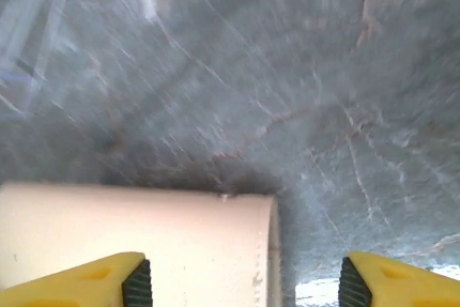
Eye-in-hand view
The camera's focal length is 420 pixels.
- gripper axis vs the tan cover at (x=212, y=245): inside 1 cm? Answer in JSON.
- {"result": false}
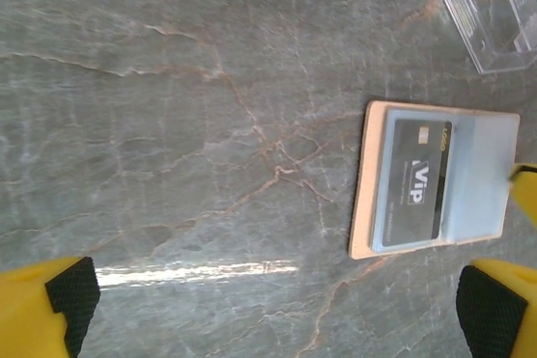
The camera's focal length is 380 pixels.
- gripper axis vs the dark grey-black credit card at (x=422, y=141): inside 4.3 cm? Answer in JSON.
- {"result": false}
